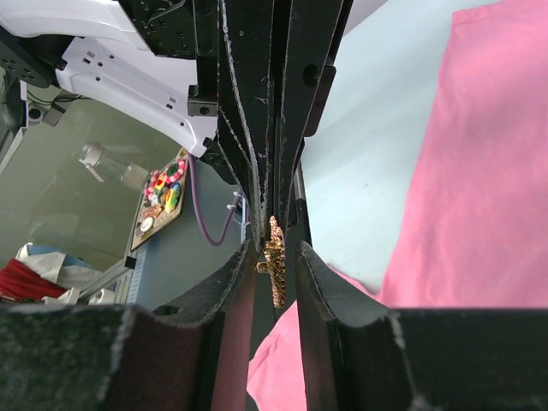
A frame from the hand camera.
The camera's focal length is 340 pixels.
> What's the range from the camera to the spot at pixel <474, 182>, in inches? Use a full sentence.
From the viewpoint of this photo, the spot at pixel <474, 182> is 13.1 inches away.
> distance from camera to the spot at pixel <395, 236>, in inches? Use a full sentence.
The camera is separated from the spot at pixel <395, 236> by 14.6 inches.
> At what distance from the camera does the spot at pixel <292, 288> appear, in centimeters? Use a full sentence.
The spot at pixel <292, 288> sits 43.4 centimeters from the camera.
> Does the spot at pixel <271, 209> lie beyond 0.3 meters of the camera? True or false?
False
